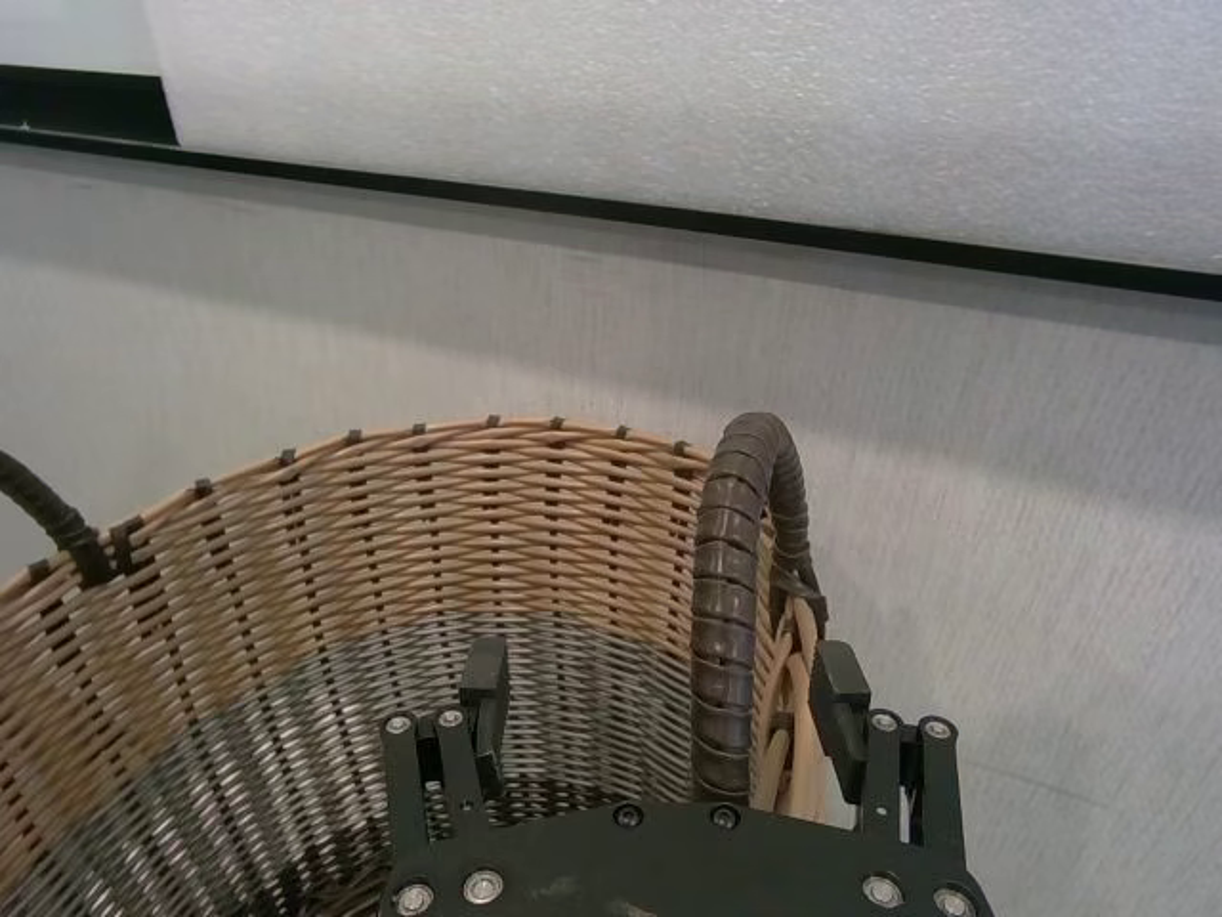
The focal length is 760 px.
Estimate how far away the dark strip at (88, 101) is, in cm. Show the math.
Physical span ≈ 4.9 cm
Opposite edges: (86, 134), (91, 71)
Apparent span = √((91 − 86)² + (134 − 71)²) = 63 px
Distance = focal length × physical span / apparent span = 760 × 4.9 / 63 = 59.1 cm
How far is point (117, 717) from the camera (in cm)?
31.9
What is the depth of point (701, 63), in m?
0.372
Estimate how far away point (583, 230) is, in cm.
46.1
